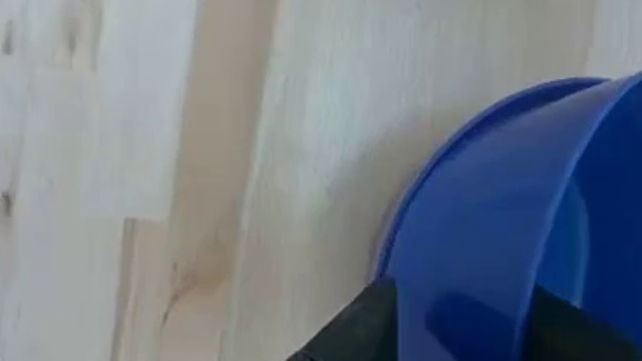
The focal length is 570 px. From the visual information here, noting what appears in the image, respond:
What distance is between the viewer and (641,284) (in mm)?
152

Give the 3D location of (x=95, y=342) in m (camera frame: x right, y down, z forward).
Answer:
(-0.111, 0.081, 0.301)

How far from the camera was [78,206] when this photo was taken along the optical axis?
298 mm

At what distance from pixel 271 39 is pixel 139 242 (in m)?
0.174

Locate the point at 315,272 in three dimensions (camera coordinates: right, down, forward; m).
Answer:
(-0.001, 0.027, 0.167)

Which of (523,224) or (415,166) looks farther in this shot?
(415,166)

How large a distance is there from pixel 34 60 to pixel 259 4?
0.365ft

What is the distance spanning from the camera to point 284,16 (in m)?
0.164

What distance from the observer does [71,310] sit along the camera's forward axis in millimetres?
298

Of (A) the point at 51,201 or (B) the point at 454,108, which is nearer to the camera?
(B) the point at 454,108

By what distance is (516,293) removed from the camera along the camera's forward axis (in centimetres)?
8.9

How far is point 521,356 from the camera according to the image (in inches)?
3.53

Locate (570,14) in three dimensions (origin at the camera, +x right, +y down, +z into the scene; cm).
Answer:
(8.4, -5.6, 18.5)

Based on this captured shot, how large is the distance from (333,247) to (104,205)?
6.79 inches

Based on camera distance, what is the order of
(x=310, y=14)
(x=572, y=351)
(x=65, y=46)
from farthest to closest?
(x=65, y=46) > (x=310, y=14) > (x=572, y=351)

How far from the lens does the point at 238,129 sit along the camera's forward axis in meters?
0.311

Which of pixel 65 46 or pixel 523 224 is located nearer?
pixel 523 224

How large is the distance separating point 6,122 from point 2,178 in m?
0.027

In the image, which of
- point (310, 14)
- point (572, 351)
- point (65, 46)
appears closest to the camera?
point (572, 351)

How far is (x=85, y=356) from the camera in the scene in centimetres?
30.0

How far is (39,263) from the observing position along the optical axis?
295mm

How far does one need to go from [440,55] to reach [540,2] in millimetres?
41

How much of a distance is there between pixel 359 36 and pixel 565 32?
0.072 meters
